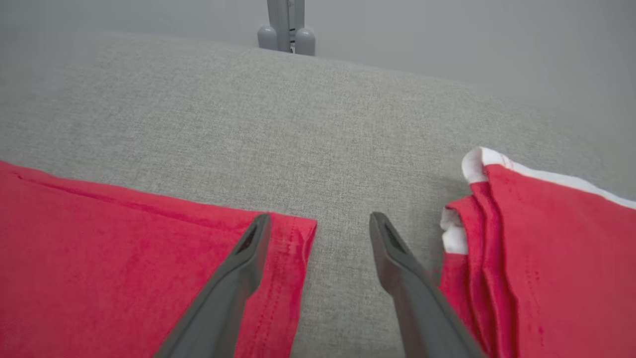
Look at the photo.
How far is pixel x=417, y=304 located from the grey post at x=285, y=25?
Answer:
Approximately 51.5 cm
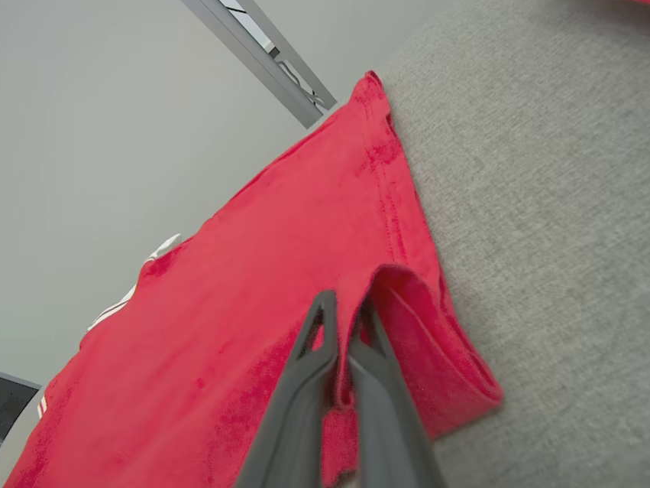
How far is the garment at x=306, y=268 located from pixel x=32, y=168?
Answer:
Approximately 65.2 cm
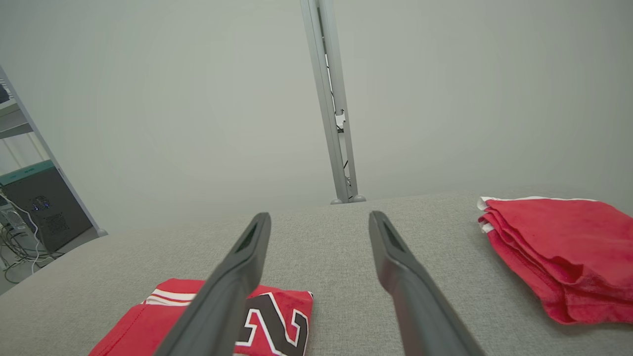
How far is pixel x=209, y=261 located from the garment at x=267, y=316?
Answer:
Approximately 21.6 cm
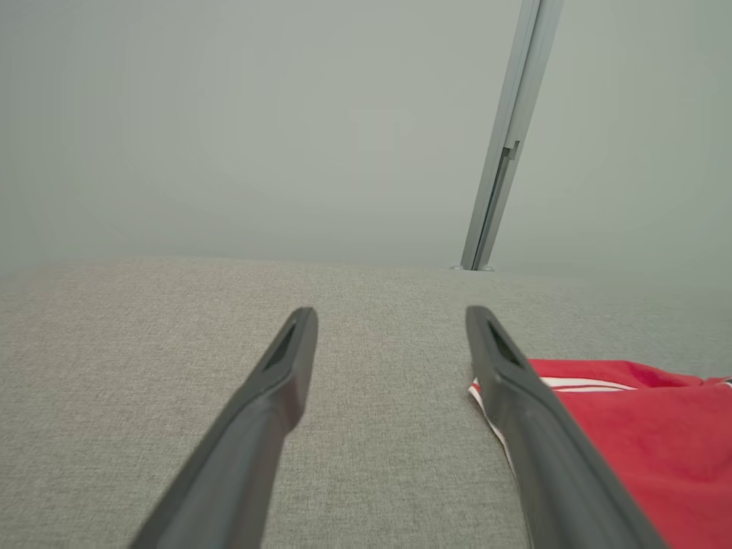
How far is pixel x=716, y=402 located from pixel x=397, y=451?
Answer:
Approximately 20.3 cm
